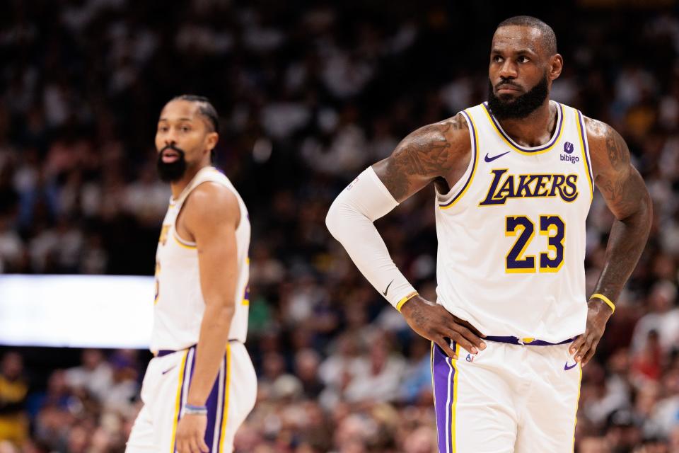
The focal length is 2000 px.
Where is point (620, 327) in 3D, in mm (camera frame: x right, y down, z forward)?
(3375, 1210, 23969)

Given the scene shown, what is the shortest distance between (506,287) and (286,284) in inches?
793

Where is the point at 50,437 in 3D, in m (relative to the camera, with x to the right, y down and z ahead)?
(-3.78, 2.76, 26.11)

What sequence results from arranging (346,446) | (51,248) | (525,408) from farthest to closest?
(51,248)
(346,446)
(525,408)

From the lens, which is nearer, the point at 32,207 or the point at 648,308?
the point at 648,308

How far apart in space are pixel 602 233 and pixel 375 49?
11.9 m

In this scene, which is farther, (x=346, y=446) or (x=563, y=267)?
(x=346, y=446)

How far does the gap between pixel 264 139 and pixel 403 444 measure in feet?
51.0

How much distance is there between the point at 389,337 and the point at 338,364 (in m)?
0.87

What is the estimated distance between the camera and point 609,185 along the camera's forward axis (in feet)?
35.2

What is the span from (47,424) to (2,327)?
5.58 m

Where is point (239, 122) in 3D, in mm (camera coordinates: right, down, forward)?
(-1834, -1912, 36594)

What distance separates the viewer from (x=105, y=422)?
2473 cm

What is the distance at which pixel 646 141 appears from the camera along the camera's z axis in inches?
1138

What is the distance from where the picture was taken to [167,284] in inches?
452

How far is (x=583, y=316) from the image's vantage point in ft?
33.3

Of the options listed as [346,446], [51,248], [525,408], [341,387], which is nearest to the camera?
[525,408]

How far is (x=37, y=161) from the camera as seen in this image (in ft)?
116

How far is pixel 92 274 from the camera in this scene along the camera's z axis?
32.0 m

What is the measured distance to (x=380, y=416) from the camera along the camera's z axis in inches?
872

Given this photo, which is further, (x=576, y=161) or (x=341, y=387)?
(x=341, y=387)

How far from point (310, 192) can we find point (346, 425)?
39.6ft

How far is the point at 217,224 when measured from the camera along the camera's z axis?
11164 millimetres
